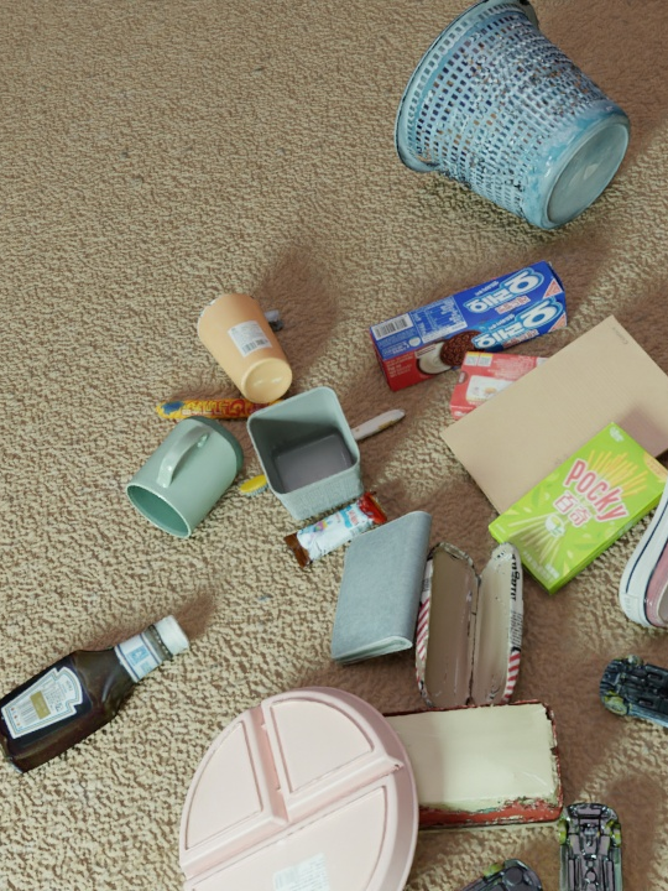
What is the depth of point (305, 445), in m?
1.06
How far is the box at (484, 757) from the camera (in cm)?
92.0
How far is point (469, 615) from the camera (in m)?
0.95
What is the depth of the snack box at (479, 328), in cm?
121.0
